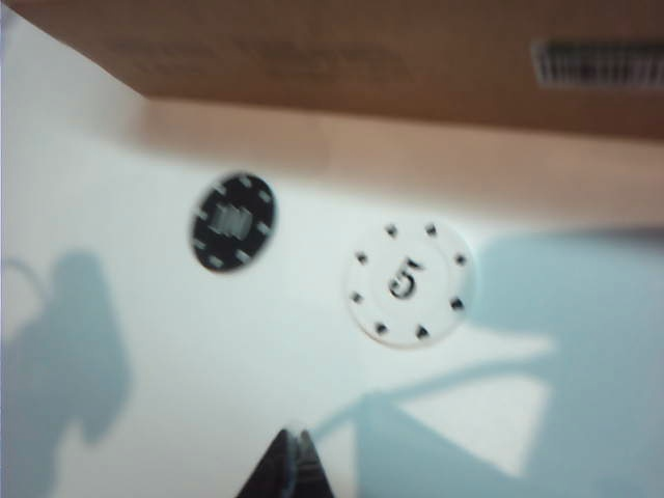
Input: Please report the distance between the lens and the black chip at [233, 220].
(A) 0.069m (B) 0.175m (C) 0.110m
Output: (B) 0.175m
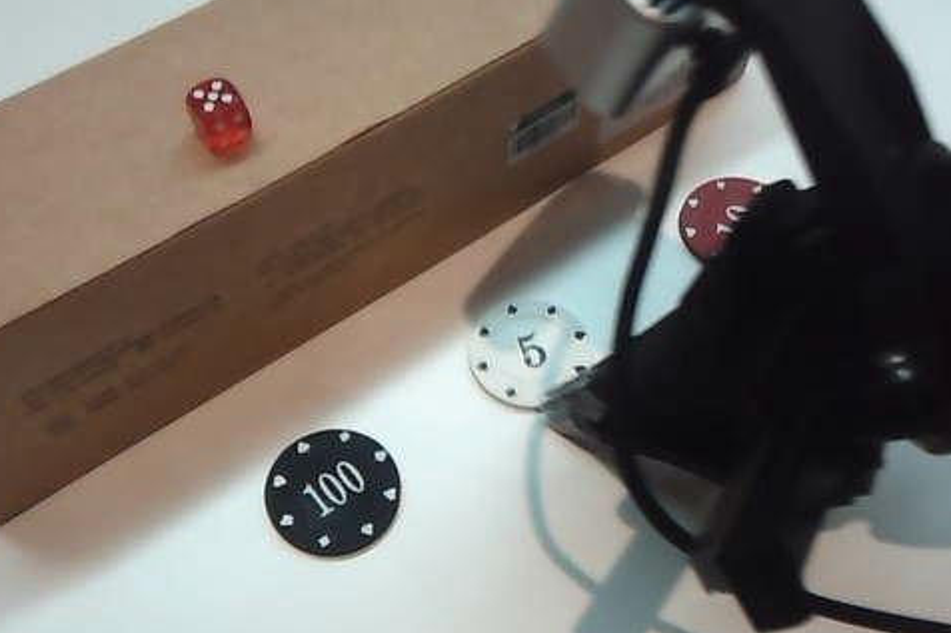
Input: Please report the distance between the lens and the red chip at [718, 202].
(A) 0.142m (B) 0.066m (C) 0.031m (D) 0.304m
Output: (D) 0.304m
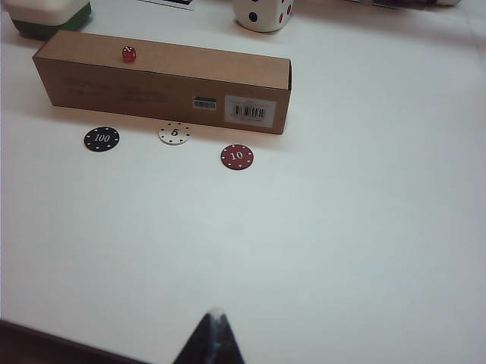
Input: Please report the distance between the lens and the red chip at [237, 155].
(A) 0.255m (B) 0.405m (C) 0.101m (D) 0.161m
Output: (B) 0.405m
